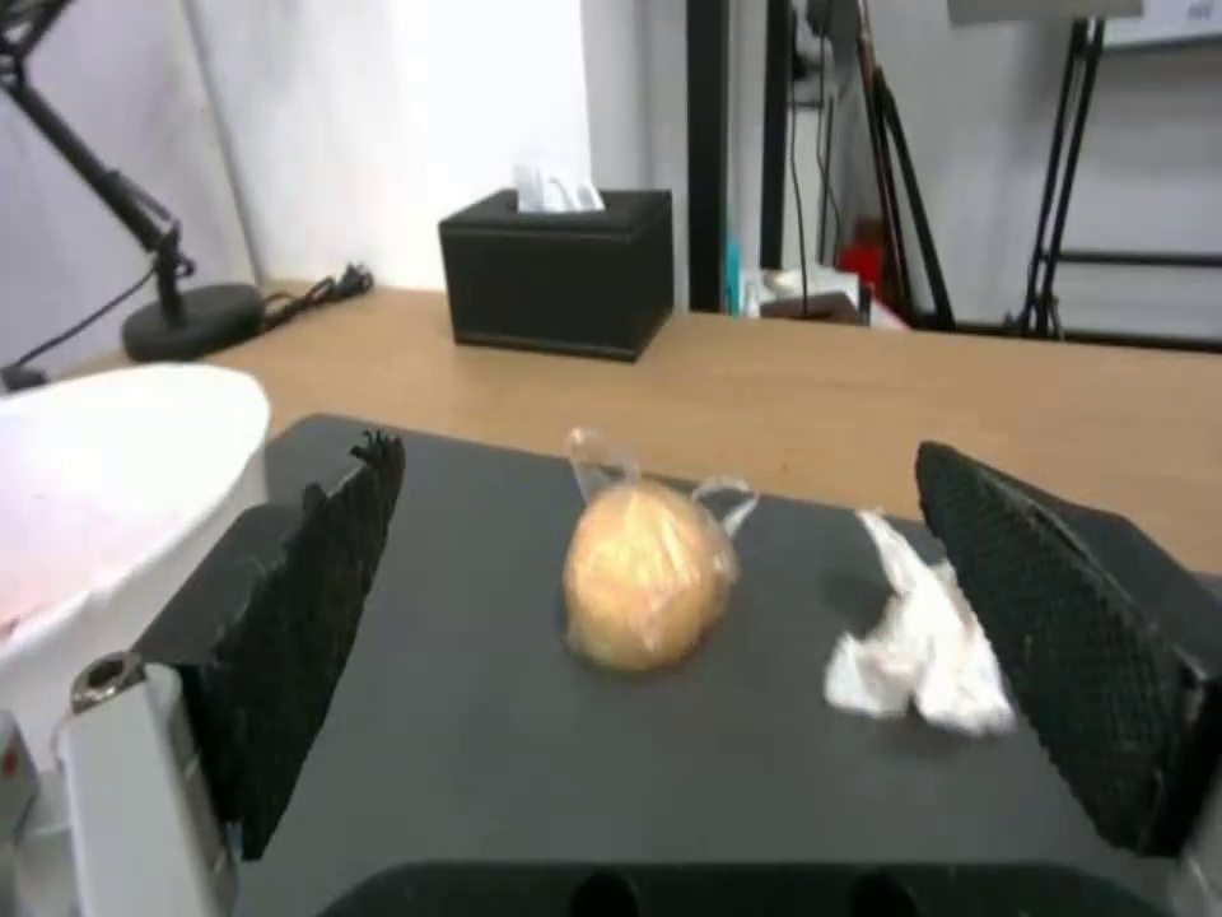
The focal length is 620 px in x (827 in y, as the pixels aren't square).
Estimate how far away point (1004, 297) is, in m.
2.54
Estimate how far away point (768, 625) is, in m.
0.33
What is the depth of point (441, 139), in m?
0.70
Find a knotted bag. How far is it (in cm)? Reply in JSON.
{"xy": [649, 575], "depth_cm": 28.5}
